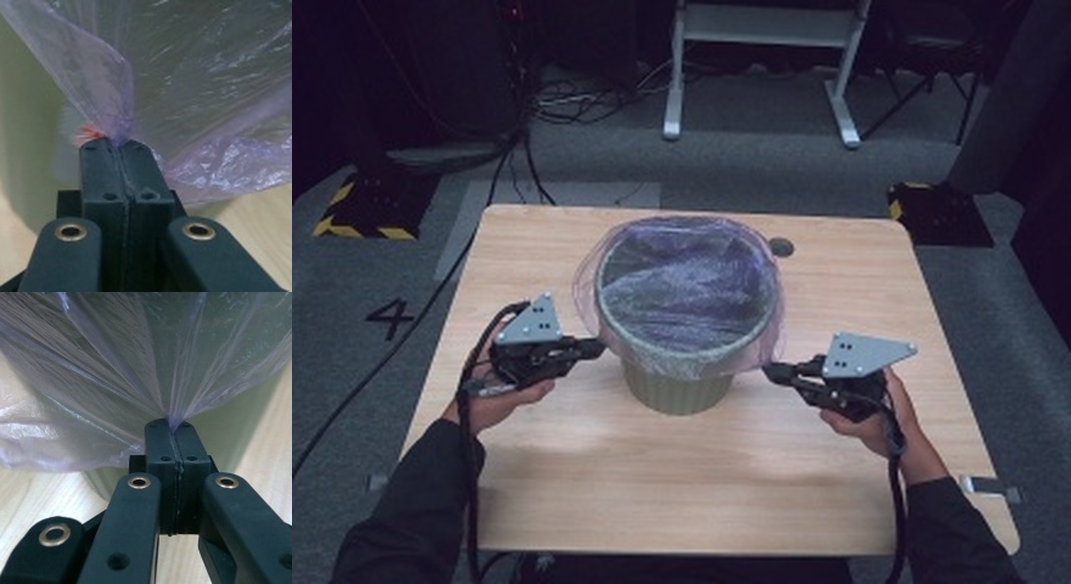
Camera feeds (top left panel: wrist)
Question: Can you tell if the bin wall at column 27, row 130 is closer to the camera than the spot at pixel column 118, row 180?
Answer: no

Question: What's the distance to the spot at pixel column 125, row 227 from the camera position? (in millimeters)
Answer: around 80 mm

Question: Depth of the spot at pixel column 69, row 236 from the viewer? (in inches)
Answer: around 3 in

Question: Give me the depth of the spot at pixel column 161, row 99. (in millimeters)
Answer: around 114 mm

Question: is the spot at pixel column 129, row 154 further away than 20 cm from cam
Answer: no

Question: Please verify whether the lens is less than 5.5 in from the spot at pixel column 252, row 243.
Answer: no

